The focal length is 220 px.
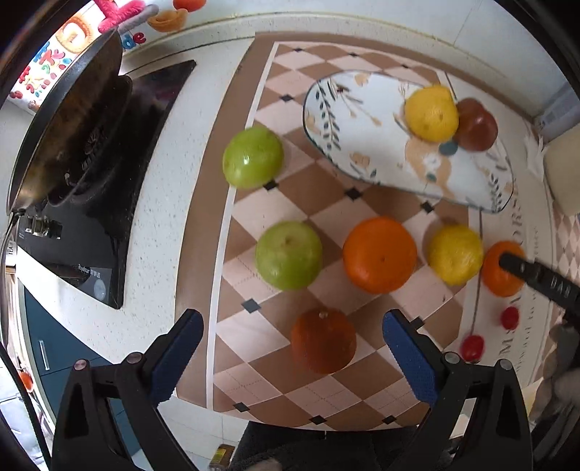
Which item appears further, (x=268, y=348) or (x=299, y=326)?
(x=268, y=348)

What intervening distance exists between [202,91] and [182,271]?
0.815 feet

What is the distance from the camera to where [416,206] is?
0.202 metres

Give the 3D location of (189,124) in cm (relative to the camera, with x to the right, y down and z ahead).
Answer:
(-13.3, -15.7, 23.6)

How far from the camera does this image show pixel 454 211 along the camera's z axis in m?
0.198

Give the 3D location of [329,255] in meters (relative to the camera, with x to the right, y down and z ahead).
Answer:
(0.035, 0.009, 0.204)

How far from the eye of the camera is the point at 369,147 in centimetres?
20.5

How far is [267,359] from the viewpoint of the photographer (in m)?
0.197

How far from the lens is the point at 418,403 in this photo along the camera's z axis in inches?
6.92

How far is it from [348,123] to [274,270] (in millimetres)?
176

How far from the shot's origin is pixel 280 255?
0.148 m

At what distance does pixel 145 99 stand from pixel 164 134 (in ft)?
0.385

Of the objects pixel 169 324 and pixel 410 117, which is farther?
pixel 169 324

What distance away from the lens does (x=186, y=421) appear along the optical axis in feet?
2.963

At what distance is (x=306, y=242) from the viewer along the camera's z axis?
155 mm

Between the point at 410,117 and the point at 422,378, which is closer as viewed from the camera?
the point at 422,378

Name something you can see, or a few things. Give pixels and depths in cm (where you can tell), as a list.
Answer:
- patterned oval plate (366, 145): 20.5 cm
- yellow citrus (431, 113): 15.3 cm
- black wok (69, 120)
- mat (290, 417): 18.7 cm
- dark red apple (475, 125)
- dark orange fruit (323, 341): 14.9 cm

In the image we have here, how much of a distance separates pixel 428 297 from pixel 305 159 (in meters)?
0.190
